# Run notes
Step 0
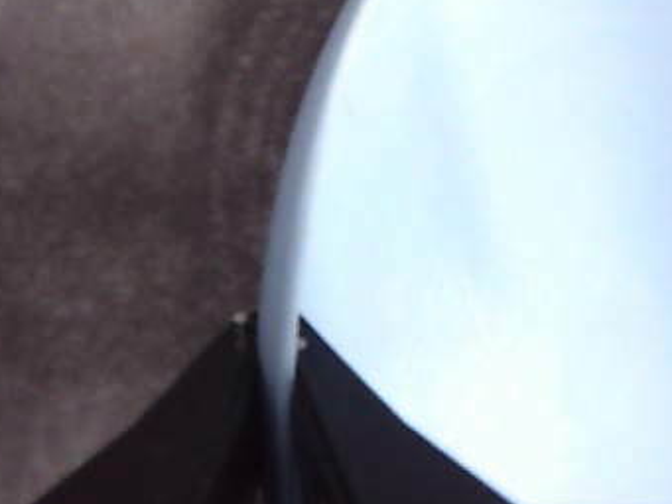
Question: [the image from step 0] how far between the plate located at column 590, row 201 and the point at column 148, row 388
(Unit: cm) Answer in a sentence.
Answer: My estimate is 9.4 centimeters.

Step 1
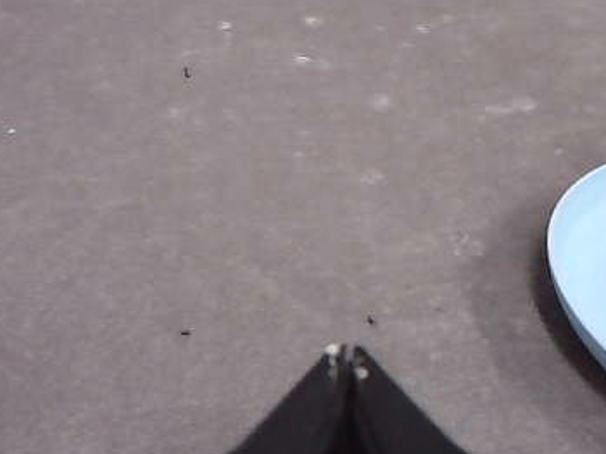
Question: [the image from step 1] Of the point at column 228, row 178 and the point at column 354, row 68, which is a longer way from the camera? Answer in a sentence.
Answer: That would be the point at column 354, row 68.

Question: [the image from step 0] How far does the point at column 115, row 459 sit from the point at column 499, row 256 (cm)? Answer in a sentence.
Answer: My estimate is 9.7 centimeters.

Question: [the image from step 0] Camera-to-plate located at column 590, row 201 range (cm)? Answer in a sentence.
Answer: That's 18.3 centimeters.

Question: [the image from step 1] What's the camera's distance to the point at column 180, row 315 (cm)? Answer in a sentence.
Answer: It's roughly 32.0 centimeters from the lens.

